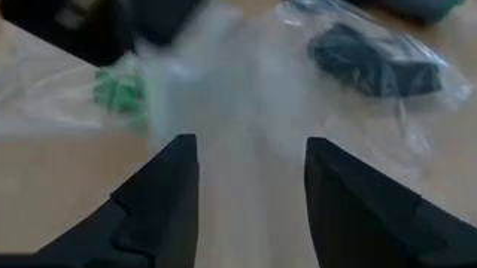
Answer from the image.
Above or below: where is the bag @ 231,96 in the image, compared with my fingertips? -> above
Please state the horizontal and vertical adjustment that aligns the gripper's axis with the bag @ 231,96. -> right by 1.1 cm; down by 7.7 cm
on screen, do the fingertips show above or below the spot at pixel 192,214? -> above
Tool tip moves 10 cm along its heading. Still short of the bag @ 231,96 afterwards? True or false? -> true
